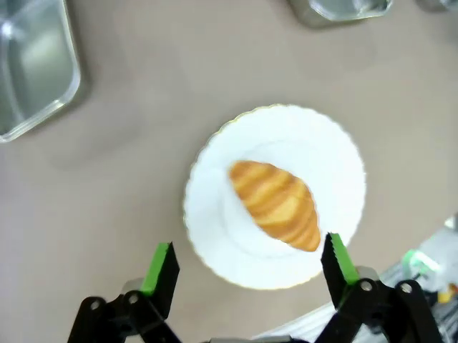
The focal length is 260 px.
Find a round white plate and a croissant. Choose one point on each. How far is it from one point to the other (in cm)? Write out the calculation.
Round white plate: pixel (291, 137), depth ≈ 28.2 cm
Croissant: pixel (275, 196), depth ≈ 25.9 cm
Gap in the image plane ≈ 6.8 cm
Depth gap = 28.2 - 25.9 = 2.3 cm
Straight-line distance = sqrt(gap in the image plane^2 + depth gap^2) = sqrt(6.8^2 + 2.3^2) = 7.2 cm
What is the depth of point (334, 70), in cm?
28.6
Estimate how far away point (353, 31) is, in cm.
28.0
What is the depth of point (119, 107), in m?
0.257
